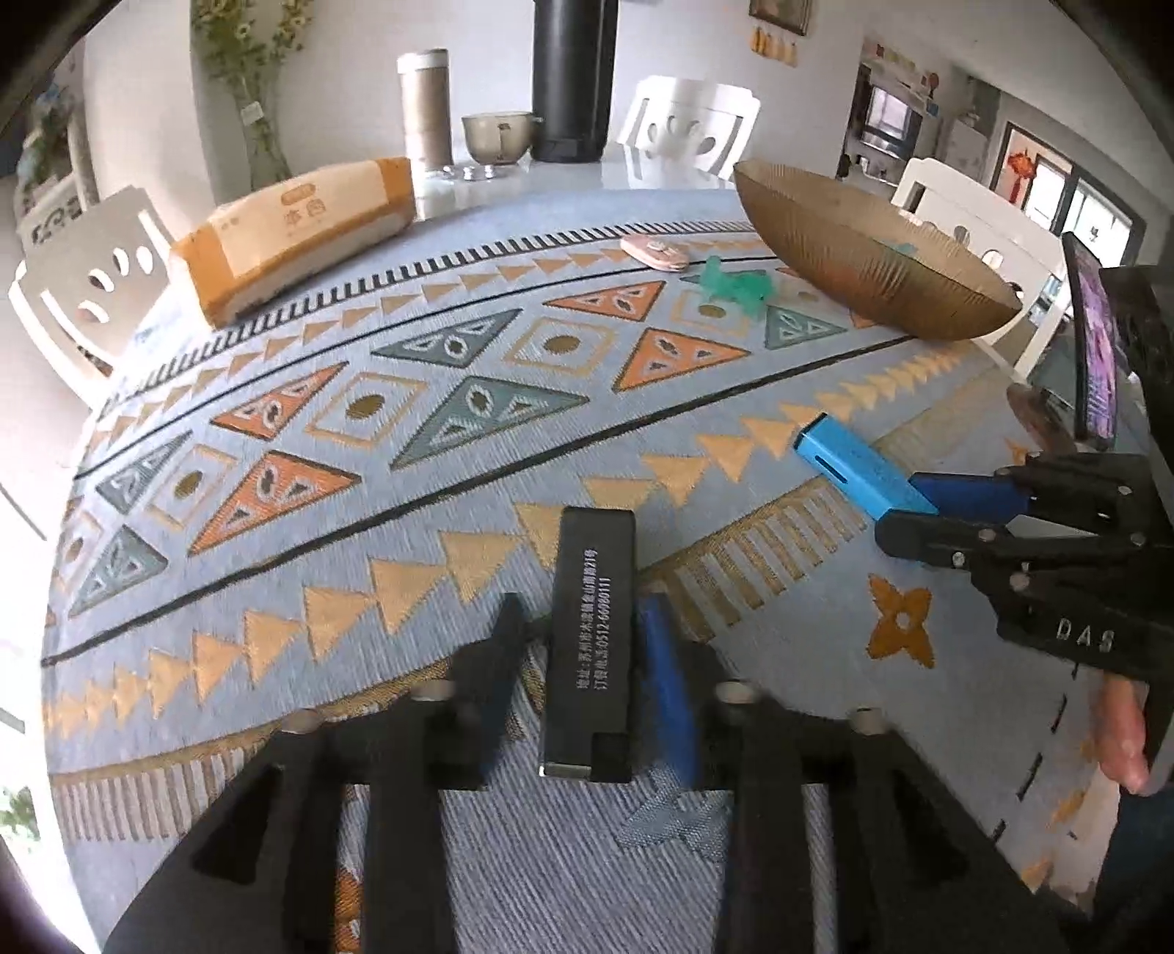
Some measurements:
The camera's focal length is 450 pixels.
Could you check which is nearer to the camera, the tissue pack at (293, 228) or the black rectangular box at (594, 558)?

the black rectangular box

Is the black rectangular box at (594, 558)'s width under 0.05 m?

yes

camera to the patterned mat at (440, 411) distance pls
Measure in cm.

18.2 cm

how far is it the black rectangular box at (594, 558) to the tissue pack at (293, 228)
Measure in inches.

12.2 in

